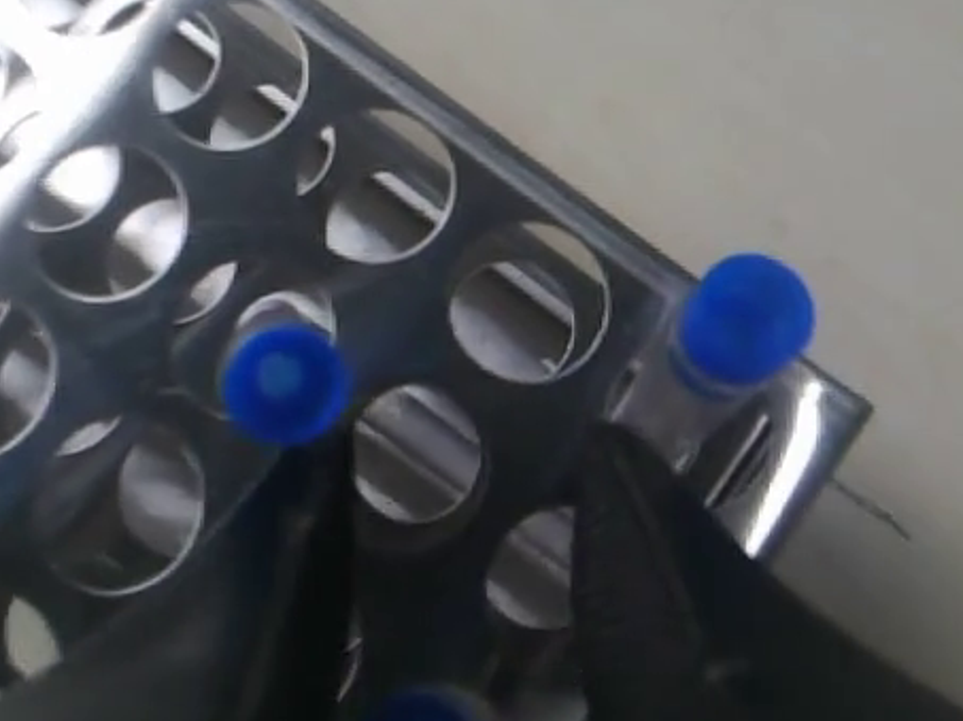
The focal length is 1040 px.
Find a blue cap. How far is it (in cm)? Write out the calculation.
Location: (285, 381)
Endpoints: (233, 417), (339, 353)
Size in the image = sqrt((339 - 233)^2 + (417 - 353)^2) = 124 px
Real size: about 1.2 cm
Depth = focal length * real size / size in the image = 1040 * 1.2 / 124 = 10.1 cm
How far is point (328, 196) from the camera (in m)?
0.14
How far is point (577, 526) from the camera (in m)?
0.11
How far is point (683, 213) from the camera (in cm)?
23.2
